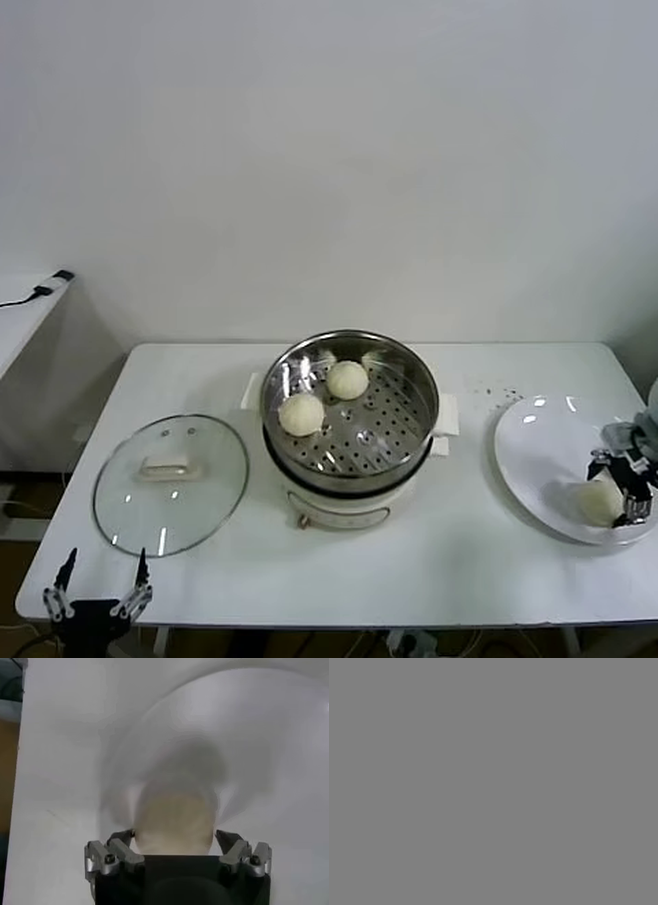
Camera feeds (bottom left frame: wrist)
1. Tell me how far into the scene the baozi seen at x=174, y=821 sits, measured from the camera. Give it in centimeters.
approx. 24.6 cm
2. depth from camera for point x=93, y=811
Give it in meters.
approx. 0.238 m
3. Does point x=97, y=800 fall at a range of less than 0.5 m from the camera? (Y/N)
Y
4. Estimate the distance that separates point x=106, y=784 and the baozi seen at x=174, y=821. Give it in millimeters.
approx. 85 mm
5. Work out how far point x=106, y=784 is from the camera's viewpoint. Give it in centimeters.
approx. 23.2 cm
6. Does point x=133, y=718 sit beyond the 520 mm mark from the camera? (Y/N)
N
